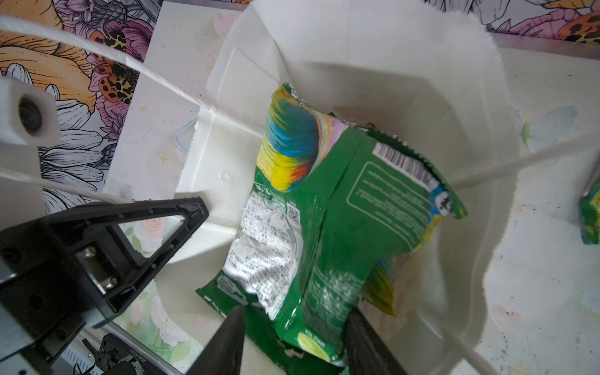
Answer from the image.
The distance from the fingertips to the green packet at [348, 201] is 2.2 inches.
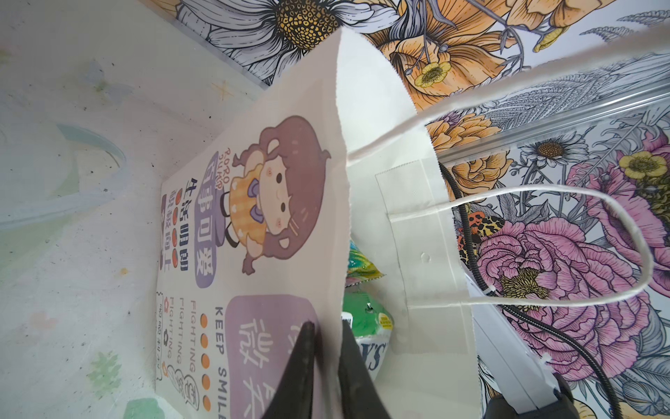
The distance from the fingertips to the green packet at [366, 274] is 4.5 inches.
